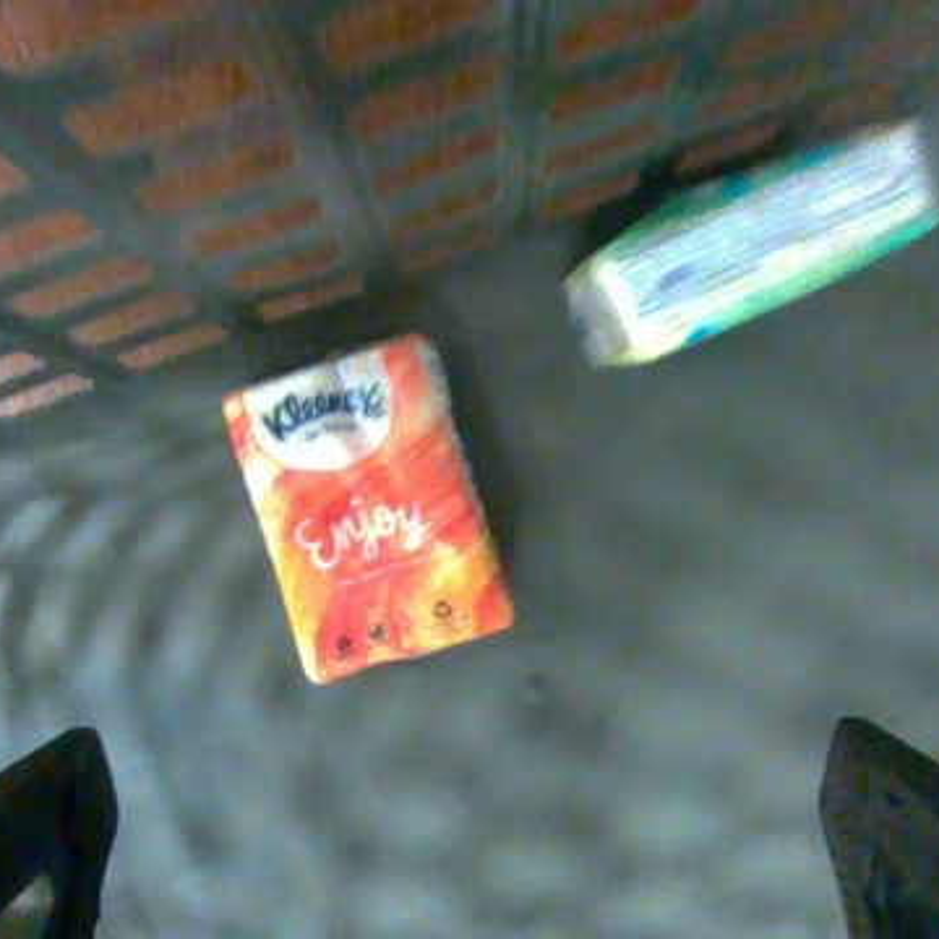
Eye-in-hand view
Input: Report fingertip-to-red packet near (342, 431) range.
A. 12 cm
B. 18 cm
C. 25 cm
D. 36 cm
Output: A. 12 cm
